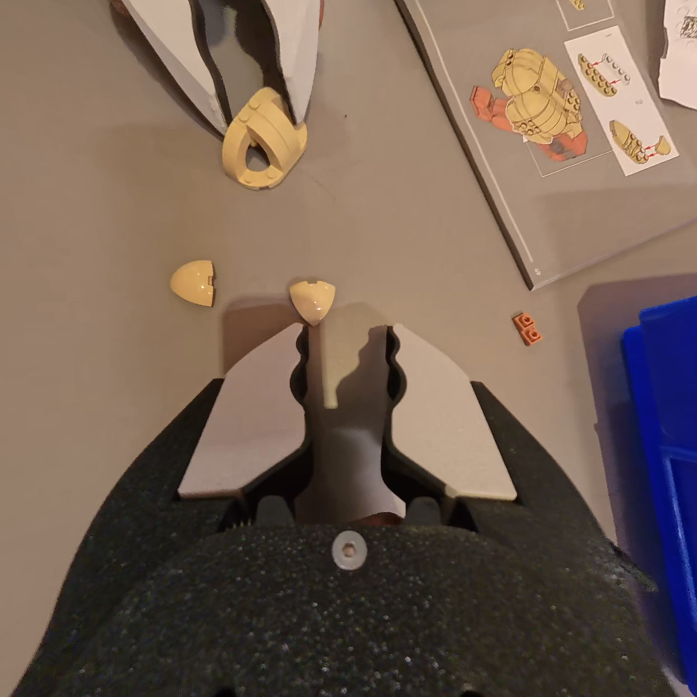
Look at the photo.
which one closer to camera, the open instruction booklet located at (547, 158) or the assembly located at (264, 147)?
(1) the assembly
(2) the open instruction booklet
1
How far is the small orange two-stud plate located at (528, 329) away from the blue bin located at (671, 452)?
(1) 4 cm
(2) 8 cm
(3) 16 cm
2
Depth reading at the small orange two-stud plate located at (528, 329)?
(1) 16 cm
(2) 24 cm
1
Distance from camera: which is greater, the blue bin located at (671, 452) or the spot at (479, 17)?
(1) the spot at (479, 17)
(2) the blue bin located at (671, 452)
1
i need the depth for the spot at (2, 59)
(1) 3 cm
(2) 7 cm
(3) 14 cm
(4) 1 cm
3
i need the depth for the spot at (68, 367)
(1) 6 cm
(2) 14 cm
2
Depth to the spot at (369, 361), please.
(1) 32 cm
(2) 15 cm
2
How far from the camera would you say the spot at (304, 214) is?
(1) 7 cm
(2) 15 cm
2
